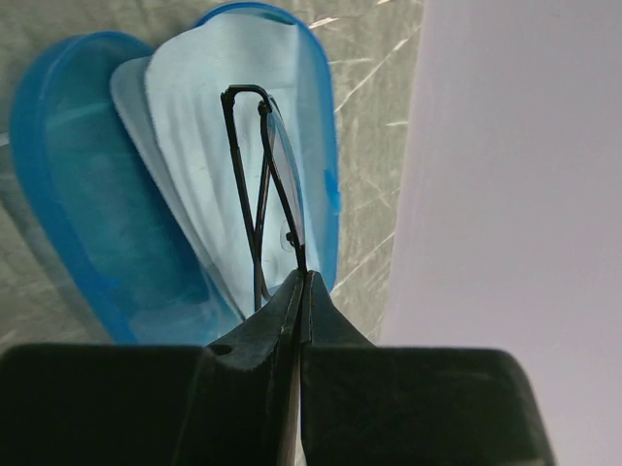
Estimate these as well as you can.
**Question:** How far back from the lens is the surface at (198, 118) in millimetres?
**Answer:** around 133 millimeters

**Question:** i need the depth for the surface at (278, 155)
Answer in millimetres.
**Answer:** around 149 millimeters

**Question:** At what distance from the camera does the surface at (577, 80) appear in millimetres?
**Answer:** around 336 millimeters

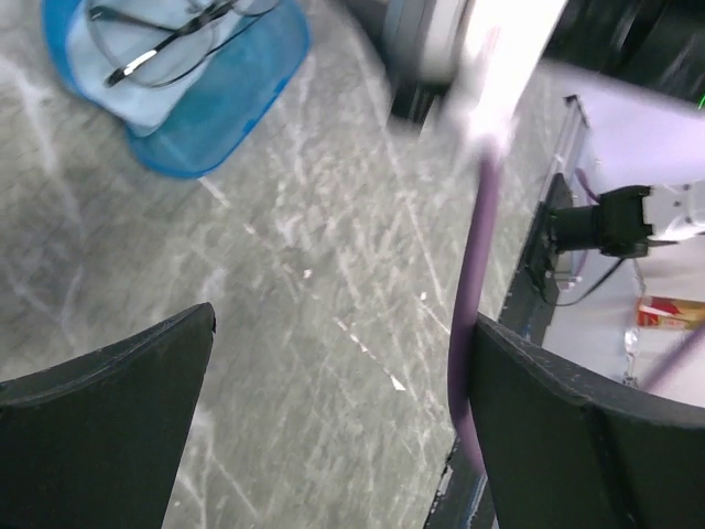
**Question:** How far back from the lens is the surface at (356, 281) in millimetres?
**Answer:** around 355 millimeters

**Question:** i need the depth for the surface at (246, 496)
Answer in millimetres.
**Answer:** around 276 millimeters

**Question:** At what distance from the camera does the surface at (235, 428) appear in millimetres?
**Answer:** around 273 millimeters

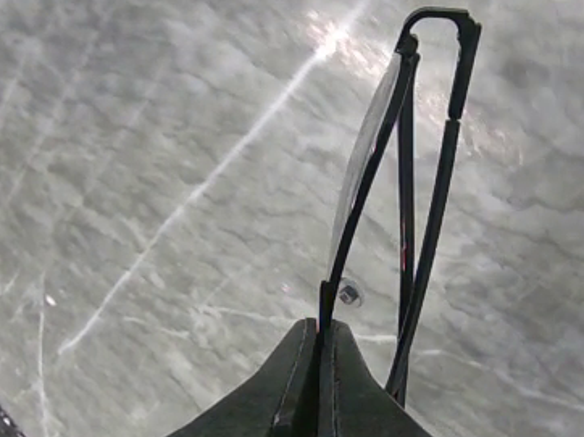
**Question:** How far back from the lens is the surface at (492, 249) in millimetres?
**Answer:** around 171 millimeters

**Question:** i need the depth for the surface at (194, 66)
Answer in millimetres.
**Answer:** around 226 millimeters

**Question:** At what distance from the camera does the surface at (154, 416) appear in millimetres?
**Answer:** around 309 millimeters

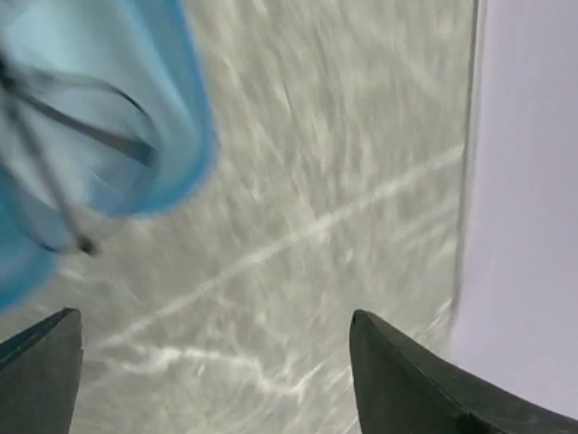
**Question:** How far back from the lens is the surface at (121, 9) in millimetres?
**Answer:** around 161 millimeters

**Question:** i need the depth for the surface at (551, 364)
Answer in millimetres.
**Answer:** around 532 millimeters

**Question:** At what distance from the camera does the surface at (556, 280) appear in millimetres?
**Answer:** around 479 millimeters

